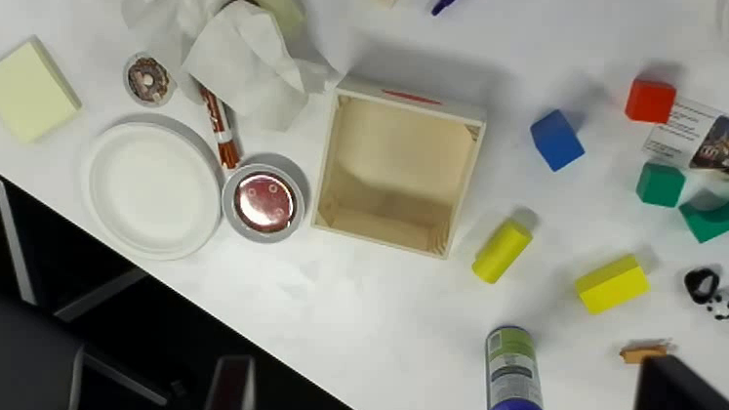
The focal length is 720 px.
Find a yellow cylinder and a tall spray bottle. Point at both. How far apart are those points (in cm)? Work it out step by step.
Yellow cylinder: at (502, 250), depth ≈ 68.7 cm
Tall spray bottle: at (513, 381), depth ≈ 65.2 cm
Difference in the image plane ≈ 12.1 cm
Depth difference = 68.7 - 65.2 = 3.5 cm
Distance = sqrt(difference in the image plane^2 + depth difference^2) = sqrt(12.1^2 + 3.5^2) = 12.6 cm
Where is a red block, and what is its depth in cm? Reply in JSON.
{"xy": [650, 101], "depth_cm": 59.6}
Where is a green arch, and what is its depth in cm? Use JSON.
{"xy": [726, 211], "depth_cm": 63.3}
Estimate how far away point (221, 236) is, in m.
0.774
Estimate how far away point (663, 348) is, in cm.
72.9
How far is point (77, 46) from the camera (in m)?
0.706
